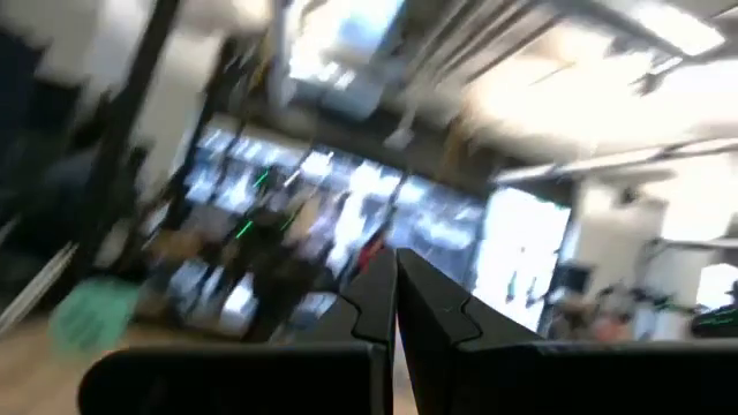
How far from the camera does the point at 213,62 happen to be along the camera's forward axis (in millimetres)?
3587

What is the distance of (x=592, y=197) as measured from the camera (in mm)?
4405

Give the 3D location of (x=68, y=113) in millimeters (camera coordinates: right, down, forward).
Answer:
(-2057, -615, 2547)

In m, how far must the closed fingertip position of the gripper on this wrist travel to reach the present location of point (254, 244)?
0.571

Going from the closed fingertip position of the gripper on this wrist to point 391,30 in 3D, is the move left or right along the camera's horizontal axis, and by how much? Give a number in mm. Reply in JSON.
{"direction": "right", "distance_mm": 211}

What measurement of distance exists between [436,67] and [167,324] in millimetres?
3635

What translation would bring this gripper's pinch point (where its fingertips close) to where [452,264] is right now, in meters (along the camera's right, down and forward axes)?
(1.091, 0.776, 4.725)

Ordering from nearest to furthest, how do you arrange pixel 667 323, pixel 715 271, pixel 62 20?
pixel 62 20 → pixel 667 323 → pixel 715 271

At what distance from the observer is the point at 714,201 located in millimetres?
3929

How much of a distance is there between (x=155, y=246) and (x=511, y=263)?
169.63 inches

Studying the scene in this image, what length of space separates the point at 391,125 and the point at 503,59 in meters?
1.675

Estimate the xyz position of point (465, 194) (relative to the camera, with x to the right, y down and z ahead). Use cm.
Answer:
(127.8, -11.4, 488.7)

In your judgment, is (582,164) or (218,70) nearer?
(218,70)

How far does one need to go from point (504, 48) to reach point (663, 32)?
1.170 metres

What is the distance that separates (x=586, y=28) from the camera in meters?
2.536

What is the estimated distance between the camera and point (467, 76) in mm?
3772

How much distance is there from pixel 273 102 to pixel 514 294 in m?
3.856

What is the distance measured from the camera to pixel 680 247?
13.020 ft

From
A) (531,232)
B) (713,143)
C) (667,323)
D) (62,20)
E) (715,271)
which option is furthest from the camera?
(531,232)

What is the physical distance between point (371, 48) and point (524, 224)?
9.772 feet

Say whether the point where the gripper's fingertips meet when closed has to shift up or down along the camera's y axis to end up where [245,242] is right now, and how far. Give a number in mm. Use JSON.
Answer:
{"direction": "down", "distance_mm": 49}

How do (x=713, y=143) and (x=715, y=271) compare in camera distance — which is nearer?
(x=713, y=143)

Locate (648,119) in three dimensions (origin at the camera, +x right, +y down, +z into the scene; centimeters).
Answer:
(269.5, -80.0, 354.1)

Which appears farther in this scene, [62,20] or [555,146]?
[555,146]

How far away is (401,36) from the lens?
11.335 feet

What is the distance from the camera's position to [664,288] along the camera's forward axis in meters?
3.941

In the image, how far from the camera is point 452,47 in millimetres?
3449
